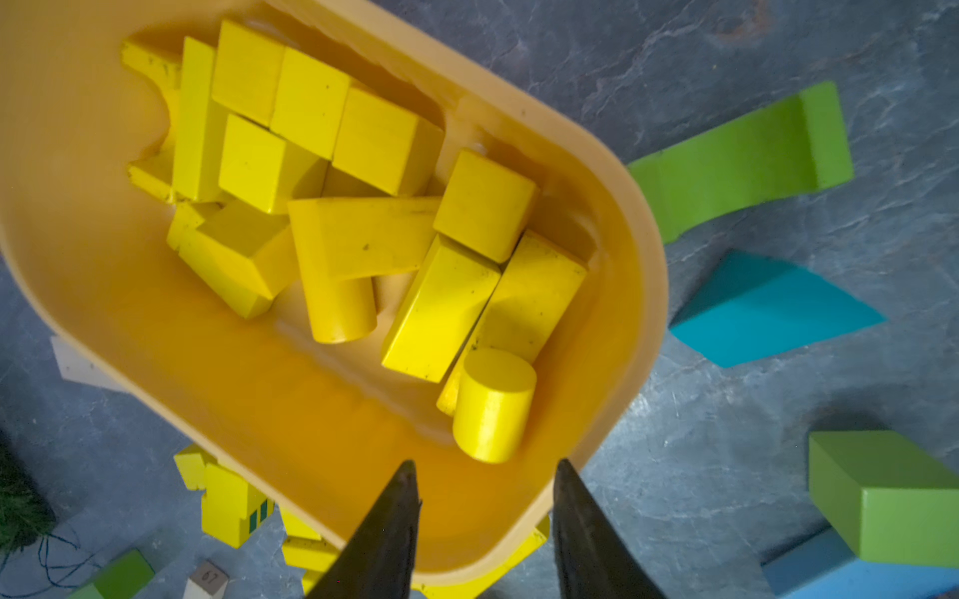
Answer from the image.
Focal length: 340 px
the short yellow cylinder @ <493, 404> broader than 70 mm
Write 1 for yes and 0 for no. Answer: 0
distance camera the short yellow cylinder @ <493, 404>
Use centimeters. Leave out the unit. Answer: 12.4
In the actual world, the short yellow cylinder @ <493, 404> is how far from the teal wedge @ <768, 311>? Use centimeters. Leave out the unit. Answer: 9.9
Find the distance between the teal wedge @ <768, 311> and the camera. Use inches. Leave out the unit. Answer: 4.5
